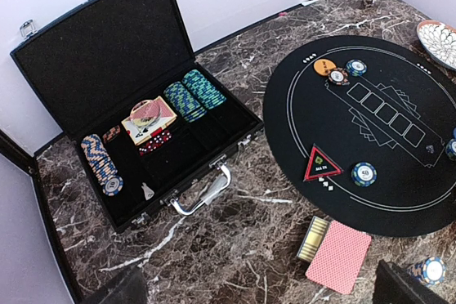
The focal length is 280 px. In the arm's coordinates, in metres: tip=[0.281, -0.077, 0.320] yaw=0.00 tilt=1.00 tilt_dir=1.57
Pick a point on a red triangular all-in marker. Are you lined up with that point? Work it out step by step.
Red triangular all-in marker: at (321, 167)
Going straight down, the gripper lands at: (260, 296)
Gap right in the image ≈ 0.104 m
Gap up in the image ≈ 0.199 m
Image right, in the arm's axes = (cos(yaw), sin(yaw)) = (cos(0.00), sin(0.00)) = (1.000, 0.000)
Image up, in the arm's axes = (-sin(yaw), cos(yaw)) = (0.000, 1.000)
Move = gap right * image right + gap up * image up = 0.104 * (1.000, 0.000) + 0.199 * (0.000, 1.000) = (0.104, 0.199) m
Goal = tip + move = (0.281, -0.077) + (0.104, 0.199) = (0.385, 0.122) m
Distance to move = sqrt(0.104^2 + 0.199^2) = 0.225 m
Lined up (within 0.02 m)? 0.225 >= 0.02, so no
